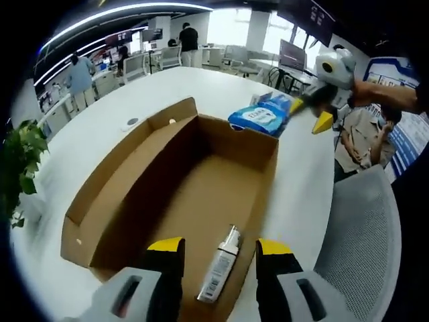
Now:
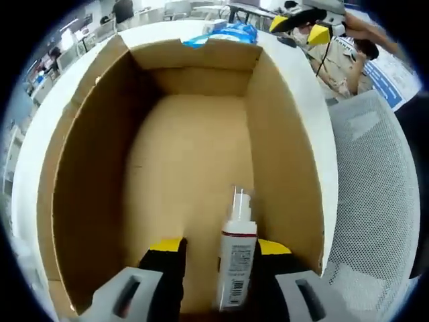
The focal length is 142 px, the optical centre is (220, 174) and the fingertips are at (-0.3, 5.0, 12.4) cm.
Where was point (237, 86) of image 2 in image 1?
[259, 163]
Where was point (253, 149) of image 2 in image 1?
[253, 208]
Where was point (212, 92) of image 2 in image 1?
[243, 162]
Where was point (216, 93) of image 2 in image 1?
[247, 164]
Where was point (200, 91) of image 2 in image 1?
[235, 159]
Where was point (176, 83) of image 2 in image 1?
[221, 148]
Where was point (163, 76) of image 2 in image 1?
[214, 139]
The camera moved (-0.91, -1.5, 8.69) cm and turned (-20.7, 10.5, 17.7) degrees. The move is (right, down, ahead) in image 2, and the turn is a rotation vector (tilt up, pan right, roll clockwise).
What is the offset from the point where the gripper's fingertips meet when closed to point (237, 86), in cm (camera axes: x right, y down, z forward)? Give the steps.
Match in image 1: (259, 163)
Lens distortion: too large to triangulate
Depth by eye ≈ 15.9 cm
Right of the camera ≈ 2.2 cm
Down from the camera ≈ -11.7 cm
Offset = (right, down, depth) - fingertips = (2.2, -11.7, 15.9) - (-0.3, 5.0, 12.4) = (2.5, -16.7, 3.5) cm
Would the fingertips close on that exact spot? no
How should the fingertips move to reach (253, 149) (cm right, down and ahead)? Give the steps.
Match in image 1: (253, 208)
Lens distortion: too large to triangulate
Depth by eye ≈ 15.4 cm
Right of the camera ≈ 3.7 cm
Down from the camera ≈ -2.8 cm
Offset = (right, down, depth) - fingertips = (3.7, -2.8, 15.4) - (-0.3, 5.0, 12.4) = (4.0, -7.8, 3.0) cm
Would the fingertips close on that exact spot? no
